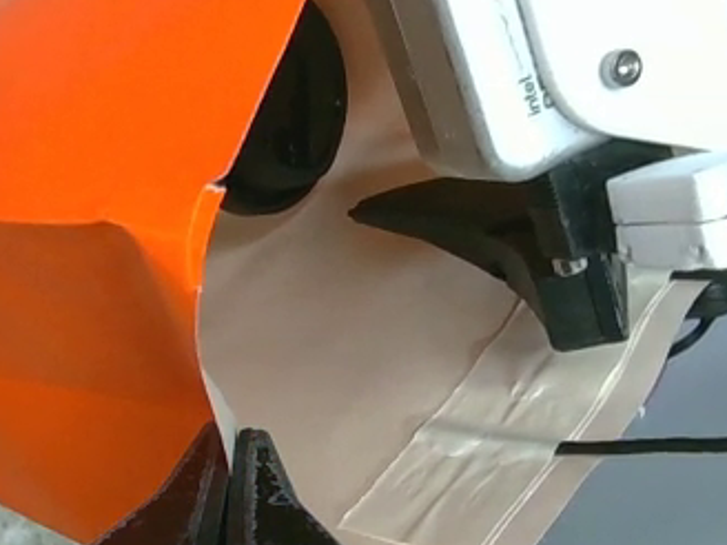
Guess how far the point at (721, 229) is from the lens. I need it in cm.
12.1 centimeters.
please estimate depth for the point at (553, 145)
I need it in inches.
5.2 inches.
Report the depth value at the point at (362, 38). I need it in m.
0.314 meters.
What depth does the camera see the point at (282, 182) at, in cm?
31.5 centimeters.
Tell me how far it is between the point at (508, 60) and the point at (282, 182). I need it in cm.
19.5 centimeters.
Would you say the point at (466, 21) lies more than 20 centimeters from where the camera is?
Nope.
